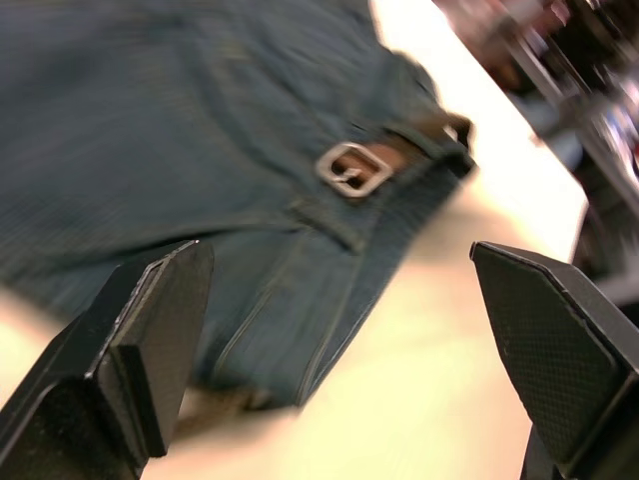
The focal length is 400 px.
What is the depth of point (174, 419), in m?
0.074
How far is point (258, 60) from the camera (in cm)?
29.9
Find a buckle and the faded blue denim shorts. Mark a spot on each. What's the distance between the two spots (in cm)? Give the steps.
Buckle: pixel (346, 180), depth: about 27.8 cm
Faded blue denim shorts: pixel (245, 112), depth: about 26.7 cm
Difference in the image plane: about 8.3 cm
Depth difference = 27.8 - 26.7 = 1.1 cm
Total distance = sqrt(difference in the image plane^2 + depth difference^2) = sqrt(8.3^2 + 1.1^2) = 8.4 cm
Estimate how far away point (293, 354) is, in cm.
19.0
